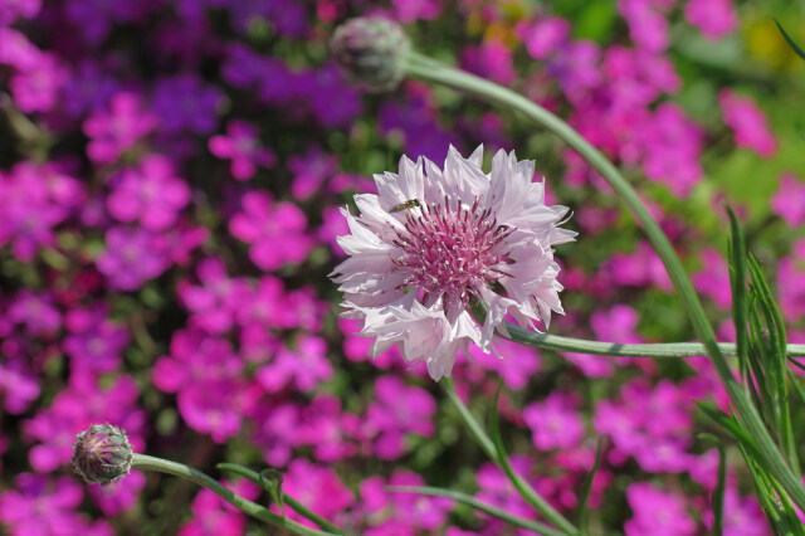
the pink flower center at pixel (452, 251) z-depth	0.198 metres
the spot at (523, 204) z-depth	0.187 metres
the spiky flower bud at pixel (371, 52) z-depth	0.218 metres
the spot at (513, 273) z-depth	0.190 metres
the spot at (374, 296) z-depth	0.192 metres
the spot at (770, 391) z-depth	0.170 metres
